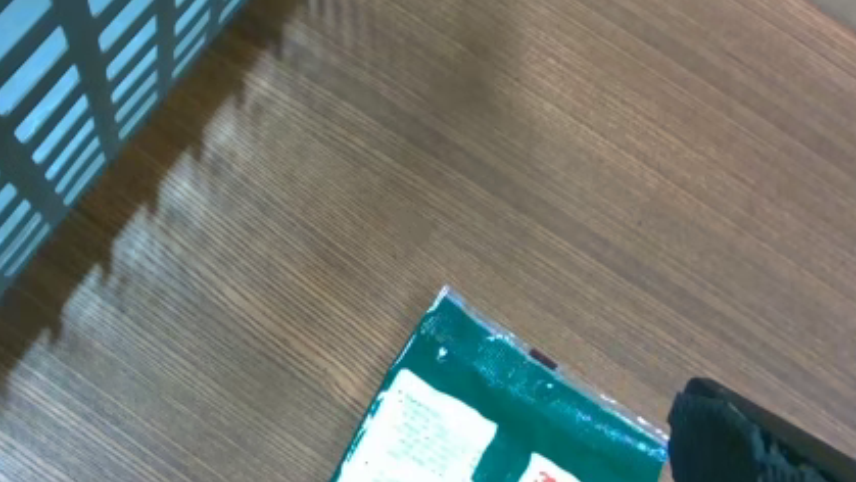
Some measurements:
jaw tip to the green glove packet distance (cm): 23.8
